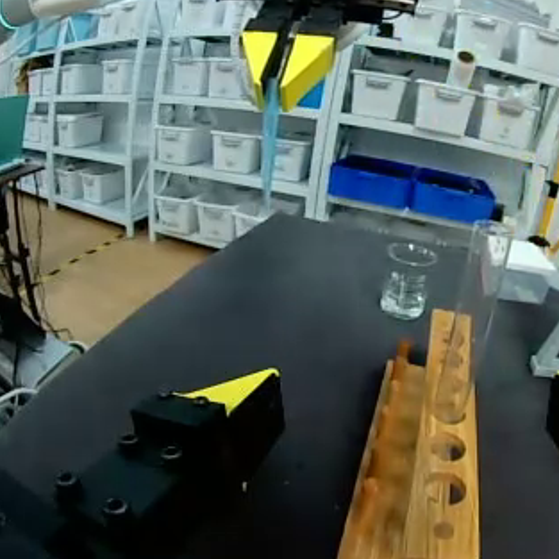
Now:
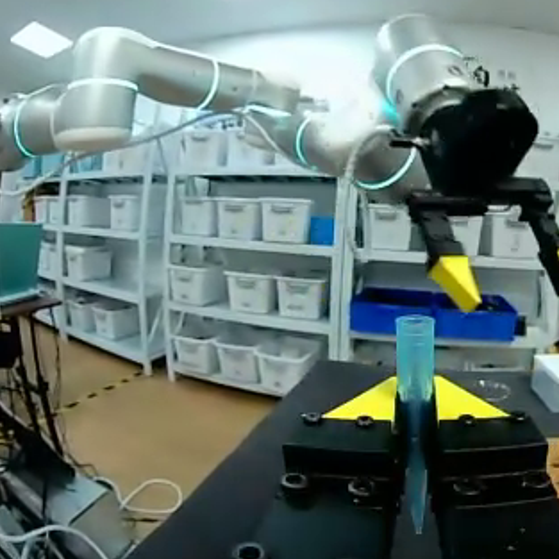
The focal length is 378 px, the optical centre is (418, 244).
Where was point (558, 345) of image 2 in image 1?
[531, 240]
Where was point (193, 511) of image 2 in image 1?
[113, 345]
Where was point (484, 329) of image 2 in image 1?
[461, 210]
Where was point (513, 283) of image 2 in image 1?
[498, 170]
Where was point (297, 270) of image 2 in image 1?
[282, 131]
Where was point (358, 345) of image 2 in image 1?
[335, 211]
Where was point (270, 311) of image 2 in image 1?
[252, 171]
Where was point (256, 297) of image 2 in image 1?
[240, 156]
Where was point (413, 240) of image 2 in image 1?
[401, 111]
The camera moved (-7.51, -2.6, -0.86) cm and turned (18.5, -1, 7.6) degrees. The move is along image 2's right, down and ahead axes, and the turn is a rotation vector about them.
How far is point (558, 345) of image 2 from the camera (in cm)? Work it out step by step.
Same point in image 1: (531, 240)
Lens distortion: too large to triangulate
Depth ≈ 178.2 cm
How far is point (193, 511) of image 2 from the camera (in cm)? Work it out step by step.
Same point in image 1: (113, 345)
Lens distortion: too large to triangulate
Depth ≈ 24.7 cm
